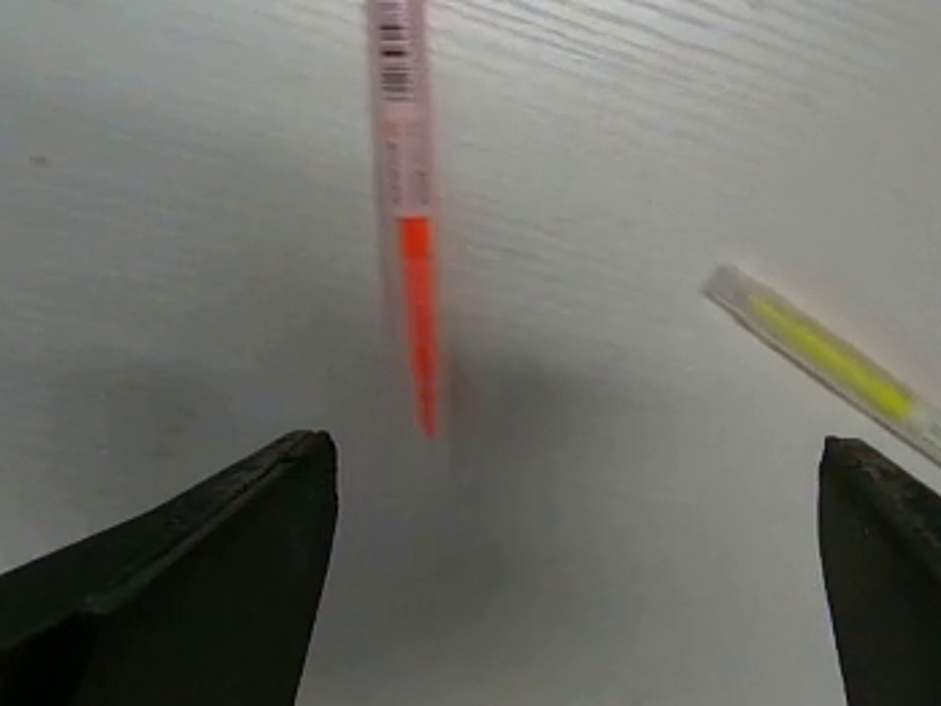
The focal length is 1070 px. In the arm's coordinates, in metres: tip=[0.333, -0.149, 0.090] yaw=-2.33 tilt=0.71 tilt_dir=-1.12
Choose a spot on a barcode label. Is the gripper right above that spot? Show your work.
Barcode label: pixel (398, 20)
Where the gripper would land: (481, 342)
Offset right in the picture ≈ -0.015 m
Offset up in the picture ≈ 0.063 m
Picture right, in the arm's axes = (cos(yaw), sin(yaw)) = (cos(-2.33), sin(-2.33)) = (-0.688, -0.725)
Picture up, in the arm's axes = (-sin(yaw), cos(yaw)) = (0.725, -0.688)
Move = offset right * picture right + offset up * picture up = -0.015 * (-0.688, -0.725) + 0.063 * (0.725, -0.688) = (0.056, -0.032) m
New position = tip + move = (0.333, -0.149) + (0.056, -0.032) = (0.389, -0.181) m
Length of the move = sqrt(0.056^2 + (-0.032)^2) = 0.064 m
Lined up (within 0.02 m)? 0.064 >= 0.02, so no
